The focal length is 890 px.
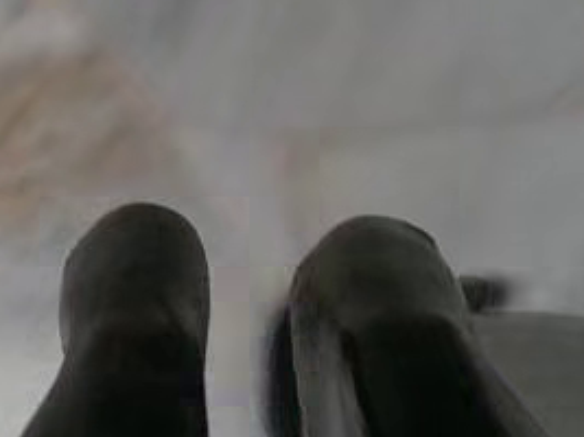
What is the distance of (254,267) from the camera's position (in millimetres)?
632

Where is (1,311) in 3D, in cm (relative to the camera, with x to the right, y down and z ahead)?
(-21.0, 6.7, 62.0)

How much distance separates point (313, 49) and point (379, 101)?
0.058 m

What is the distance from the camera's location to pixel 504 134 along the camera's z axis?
2.091ft

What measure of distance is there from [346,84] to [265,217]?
108 millimetres

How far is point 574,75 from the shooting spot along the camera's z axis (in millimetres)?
638

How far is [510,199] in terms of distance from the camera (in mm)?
642

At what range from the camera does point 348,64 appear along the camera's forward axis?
2.048ft

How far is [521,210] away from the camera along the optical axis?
0.644 metres

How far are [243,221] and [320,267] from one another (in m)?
0.530

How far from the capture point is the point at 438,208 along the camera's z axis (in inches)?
25.15

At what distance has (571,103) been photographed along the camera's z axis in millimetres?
640

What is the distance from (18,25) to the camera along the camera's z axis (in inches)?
23.79

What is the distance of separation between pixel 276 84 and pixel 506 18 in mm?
163

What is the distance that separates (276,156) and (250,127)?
27mm

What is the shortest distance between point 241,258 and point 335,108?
12.4 centimetres

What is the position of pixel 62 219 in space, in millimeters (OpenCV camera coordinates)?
(-164, 1, 618)

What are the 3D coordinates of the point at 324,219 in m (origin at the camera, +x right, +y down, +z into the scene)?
(0.021, 0.001, 0.632)
